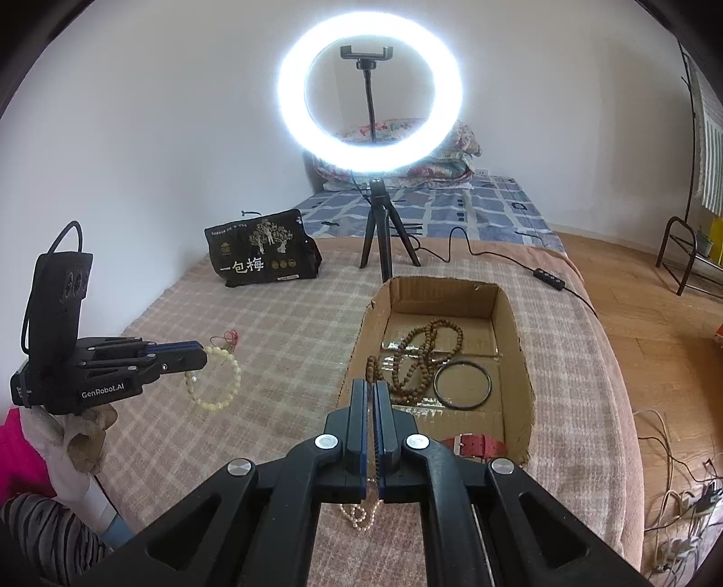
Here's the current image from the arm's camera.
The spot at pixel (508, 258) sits 52.1 centimeters from the camera.
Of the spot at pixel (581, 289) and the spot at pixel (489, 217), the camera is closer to the spot at pixel (581, 289).
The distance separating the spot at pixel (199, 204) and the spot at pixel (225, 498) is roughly 86.4 centimeters.
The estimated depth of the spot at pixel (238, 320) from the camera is 46.6 centimeters.
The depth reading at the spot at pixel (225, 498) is 5.0 centimeters.
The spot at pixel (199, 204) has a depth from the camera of 68.0 centimeters.
